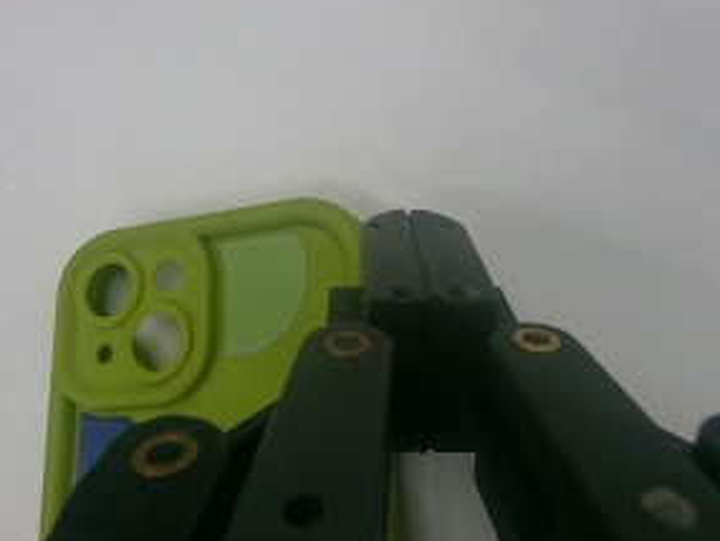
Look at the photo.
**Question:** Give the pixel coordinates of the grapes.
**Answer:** No grapes in view, so I can't say.

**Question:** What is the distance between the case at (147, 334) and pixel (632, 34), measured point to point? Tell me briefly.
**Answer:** Roughly 12.0 cm.

